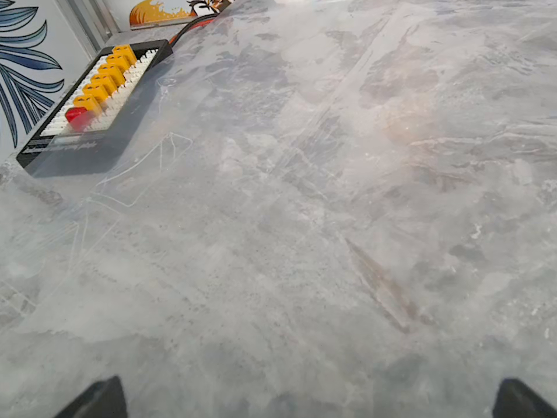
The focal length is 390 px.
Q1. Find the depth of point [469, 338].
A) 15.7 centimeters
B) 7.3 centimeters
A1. A

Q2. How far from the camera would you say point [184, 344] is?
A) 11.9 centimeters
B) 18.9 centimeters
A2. B

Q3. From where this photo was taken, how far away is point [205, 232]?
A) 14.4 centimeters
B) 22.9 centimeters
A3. B

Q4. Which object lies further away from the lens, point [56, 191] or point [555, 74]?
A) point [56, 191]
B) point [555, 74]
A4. A

